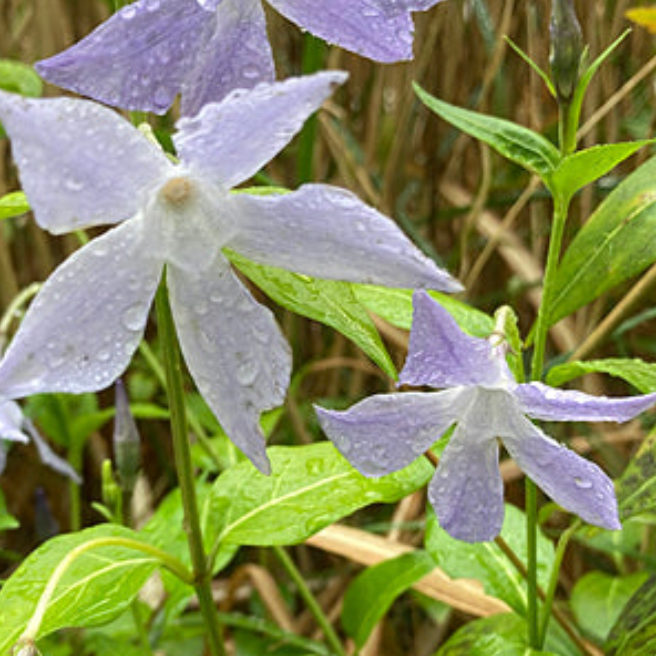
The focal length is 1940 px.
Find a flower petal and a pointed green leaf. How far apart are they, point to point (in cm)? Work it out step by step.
Flower petal: at (329, 238), depth ~ 18.2 cm
Pointed green leaf: at (298, 495), depth ~ 22.8 cm
Offset across the image ~ 2.5 cm
Depth offset = 22.8 - 18.2 = 4.6 cm
Total distance = sqrt(offset across the image**2 + depth offset**2) = sqrt(2.5**2 + 4.6**2) = 5.2 cm
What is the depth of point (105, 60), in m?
0.188
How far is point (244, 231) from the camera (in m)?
0.185
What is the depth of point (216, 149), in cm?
17.8
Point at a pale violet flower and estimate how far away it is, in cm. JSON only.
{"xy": [233, 16], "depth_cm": 19.6}
